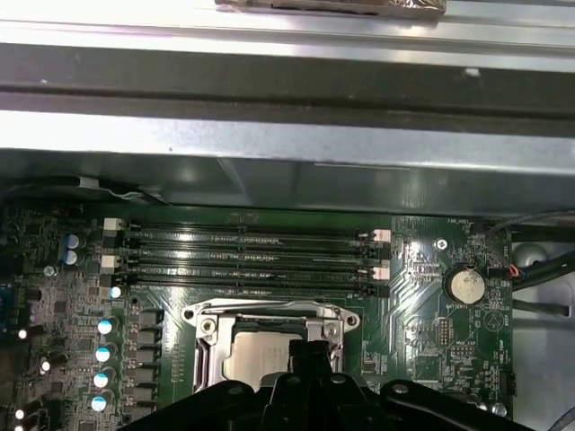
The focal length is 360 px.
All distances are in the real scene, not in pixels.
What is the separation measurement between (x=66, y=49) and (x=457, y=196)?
147 mm

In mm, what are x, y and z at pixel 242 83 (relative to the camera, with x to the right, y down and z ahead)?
(-8, -24, 62)

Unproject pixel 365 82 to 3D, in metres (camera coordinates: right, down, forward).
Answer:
(0.014, -0.024, 0.063)

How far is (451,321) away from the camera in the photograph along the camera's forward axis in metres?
0.208

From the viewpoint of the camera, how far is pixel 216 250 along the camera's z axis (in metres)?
0.207

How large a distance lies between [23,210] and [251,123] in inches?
8.19

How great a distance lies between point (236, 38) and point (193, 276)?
165 millimetres

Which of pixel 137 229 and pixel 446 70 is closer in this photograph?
pixel 446 70

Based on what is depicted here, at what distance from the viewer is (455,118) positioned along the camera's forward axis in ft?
0.208

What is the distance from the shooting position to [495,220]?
204mm

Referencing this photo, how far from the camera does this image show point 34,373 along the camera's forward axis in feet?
0.656

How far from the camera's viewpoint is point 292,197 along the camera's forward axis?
6.68 inches

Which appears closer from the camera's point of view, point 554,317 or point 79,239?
point 79,239

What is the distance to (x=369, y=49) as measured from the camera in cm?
24.6

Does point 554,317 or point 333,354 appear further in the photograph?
point 554,317

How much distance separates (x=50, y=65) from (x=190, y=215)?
150 mm

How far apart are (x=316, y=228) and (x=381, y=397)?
112 millimetres

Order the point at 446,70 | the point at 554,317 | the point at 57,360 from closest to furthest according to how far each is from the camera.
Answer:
the point at 446,70
the point at 57,360
the point at 554,317

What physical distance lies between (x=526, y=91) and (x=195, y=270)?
0.179 m

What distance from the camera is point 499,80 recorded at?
63 mm

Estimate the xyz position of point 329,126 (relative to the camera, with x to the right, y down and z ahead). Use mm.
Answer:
(8, -16, 63)

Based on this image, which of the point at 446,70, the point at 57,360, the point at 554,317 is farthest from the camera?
the point at 554,317

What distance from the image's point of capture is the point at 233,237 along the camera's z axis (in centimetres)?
20.7
